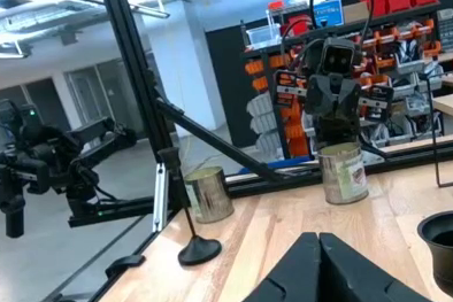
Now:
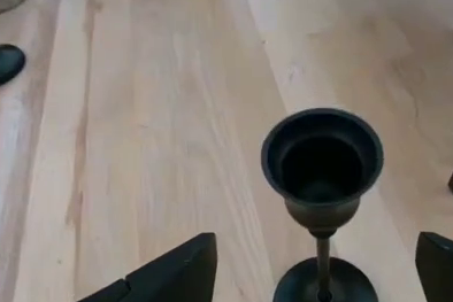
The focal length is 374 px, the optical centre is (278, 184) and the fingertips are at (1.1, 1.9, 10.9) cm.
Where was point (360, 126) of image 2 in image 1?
out of view
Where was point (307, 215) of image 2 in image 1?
[450, 262]
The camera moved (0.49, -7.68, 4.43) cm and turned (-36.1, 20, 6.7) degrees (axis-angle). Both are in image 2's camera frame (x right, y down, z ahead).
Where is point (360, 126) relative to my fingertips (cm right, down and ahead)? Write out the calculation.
Same point in image 1: out of view, so can't triangulate
Depth: about 10.5 cm
Right of the camera = (x - centre x) * depth / focal length = (360 - 278) * 10.5 / 374 = 2.3 cm
Down from the camera = (y - centre y) * depth / focal length = (126 - 184) * 10.5 / 374 = -1.6 cm
From the fingertips = (right, down, depth) - fingertips = (2.3, -1.6, 10.5) - (1.1, 1.9, 10.9) = (1.2, -3.5, -0.4) cm
Between the fingers? no
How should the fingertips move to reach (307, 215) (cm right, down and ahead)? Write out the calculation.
Same point in image 1: (450, 262)
Lens distortion: small
With the camera's turn undone = (450, 262) rotated by (36.1, -20, -6.7) degrees = (306, 3)
Parallax in y = 3 - 215 = -212 px
Pixels from centre = 3 - 184 = -181 px
Depth = (focal length * move down - pixels from centre * move ahead) / parallax = (374 * (-7.68) - (-181) * 4.43) / (-212) = (-2872.32 - (-801.83)) / (-212) = -2070.49 / (-212) = 9.8 cm
Right of the camera = (x - centre x) * depth / focal length = (307 - 278) * 9.8 / 374 = 0.8 cm
Down from the camera = (y - centre y) * depth / focal length = (215 - 184) * 9.8 / 374 = 0.8 cm
From the fingertips = (right, down, depth) - fingertips = (0.8, 0.8, 9.8) - (1.1, 1.9, 10.9) = (-0.3, -1.1, -1.1) cm
Between the fingers? maybe
